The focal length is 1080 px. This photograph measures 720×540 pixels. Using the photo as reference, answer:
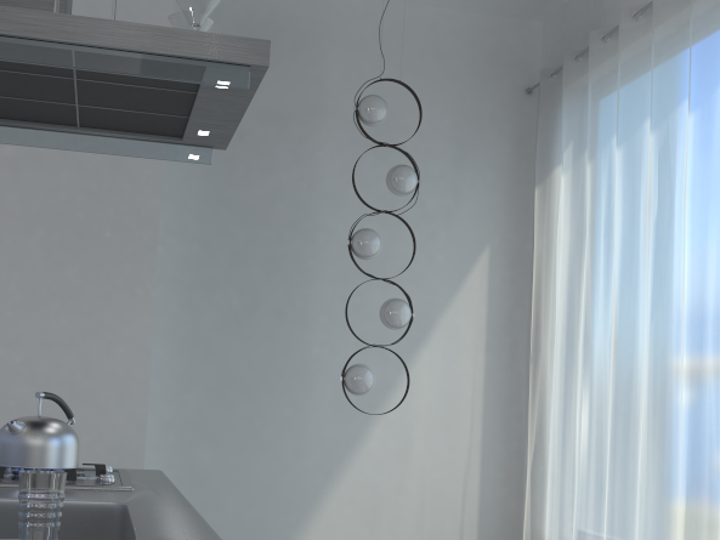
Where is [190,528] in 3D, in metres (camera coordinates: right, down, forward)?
(-0.32, 0.49, 2.00)

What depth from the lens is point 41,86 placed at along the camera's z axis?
3.17 m

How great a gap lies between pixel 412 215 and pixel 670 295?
1896mm

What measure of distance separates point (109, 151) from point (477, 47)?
3.25m

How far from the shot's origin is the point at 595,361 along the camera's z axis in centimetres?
524

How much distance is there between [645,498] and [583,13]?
2.72 meters

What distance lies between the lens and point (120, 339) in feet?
16.0

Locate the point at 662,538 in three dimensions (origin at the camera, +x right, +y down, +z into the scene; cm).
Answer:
(128, 114, 451)

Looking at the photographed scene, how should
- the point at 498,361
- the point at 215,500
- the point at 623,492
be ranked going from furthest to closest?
the point at 498,361 → the point at 215,500 → the point at 623,492

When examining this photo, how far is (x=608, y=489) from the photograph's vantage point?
4.90 m

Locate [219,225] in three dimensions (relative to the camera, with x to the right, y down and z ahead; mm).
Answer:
(-769, -243, 5902)

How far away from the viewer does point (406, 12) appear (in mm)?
6304

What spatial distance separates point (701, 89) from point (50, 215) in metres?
2.86

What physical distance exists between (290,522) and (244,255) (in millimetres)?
1483

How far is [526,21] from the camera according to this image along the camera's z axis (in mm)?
6478

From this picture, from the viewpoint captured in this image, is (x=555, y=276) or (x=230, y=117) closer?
(x=230, y=117)

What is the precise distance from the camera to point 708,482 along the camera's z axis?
4218 mm

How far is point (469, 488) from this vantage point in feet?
19.9

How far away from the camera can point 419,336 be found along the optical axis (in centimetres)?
610

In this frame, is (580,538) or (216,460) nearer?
(580,538)

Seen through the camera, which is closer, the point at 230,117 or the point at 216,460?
the point at 230,117

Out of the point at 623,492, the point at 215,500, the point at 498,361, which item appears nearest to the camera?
the point at 623,492

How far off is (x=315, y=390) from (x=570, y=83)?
2.15 m
